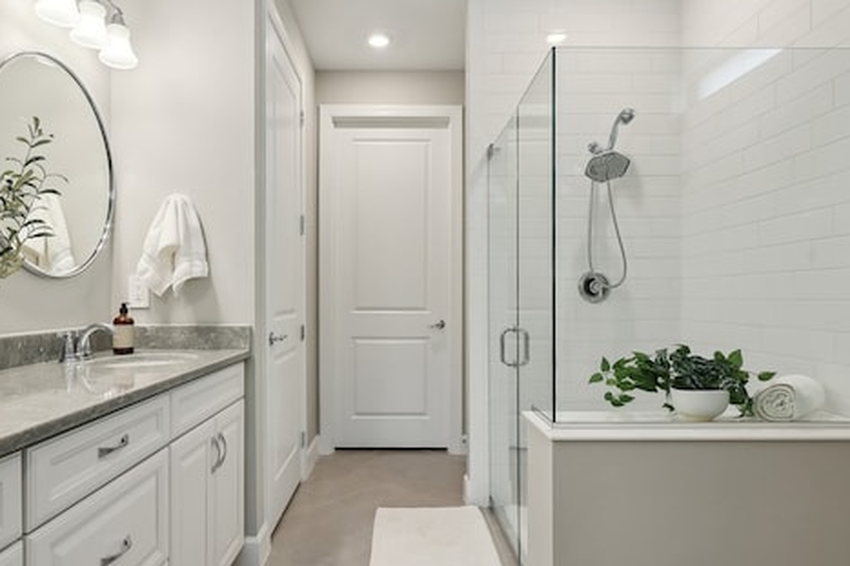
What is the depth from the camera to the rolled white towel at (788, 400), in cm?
181.5
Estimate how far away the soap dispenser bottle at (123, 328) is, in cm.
213.5
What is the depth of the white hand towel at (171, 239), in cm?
222.3
